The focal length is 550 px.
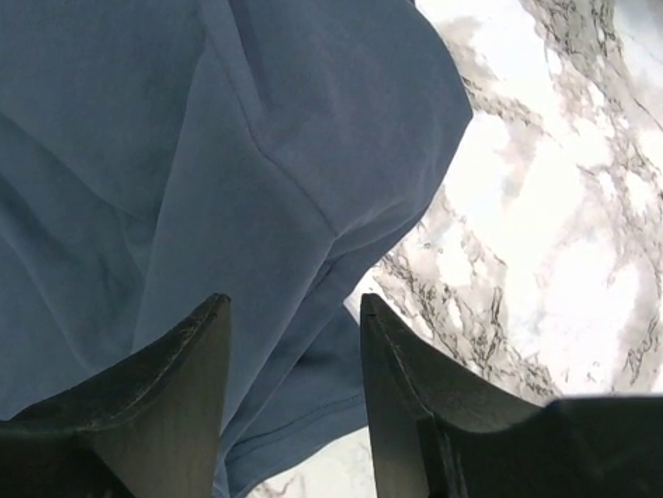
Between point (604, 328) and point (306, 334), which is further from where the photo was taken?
point (604, 328)

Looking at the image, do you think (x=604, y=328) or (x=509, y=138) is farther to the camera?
(x=604, y=328)

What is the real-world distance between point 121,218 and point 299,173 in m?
0.11

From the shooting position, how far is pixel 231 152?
19.0cm

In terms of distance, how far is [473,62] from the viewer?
0.893ft

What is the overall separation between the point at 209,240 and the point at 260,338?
4.3 cm

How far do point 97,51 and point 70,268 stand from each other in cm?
9.9

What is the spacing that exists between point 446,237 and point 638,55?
0.14 meters

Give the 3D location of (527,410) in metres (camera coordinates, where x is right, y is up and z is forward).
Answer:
(0.026, -0.021, 0.074)

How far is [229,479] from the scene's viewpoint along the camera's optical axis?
284 millimetres

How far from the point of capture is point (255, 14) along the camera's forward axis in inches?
8.20

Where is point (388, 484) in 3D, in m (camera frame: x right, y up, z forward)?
(0.010, -0.042, 0.098)

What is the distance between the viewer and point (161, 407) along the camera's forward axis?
0.275 ft

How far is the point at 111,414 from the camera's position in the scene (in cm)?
7.3

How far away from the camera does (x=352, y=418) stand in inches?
11.35

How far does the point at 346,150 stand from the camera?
0.20m

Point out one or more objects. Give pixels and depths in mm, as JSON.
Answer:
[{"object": "cloth", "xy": [215, 105], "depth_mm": 191}]

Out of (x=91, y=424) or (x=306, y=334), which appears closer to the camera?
(x=91, y=424)
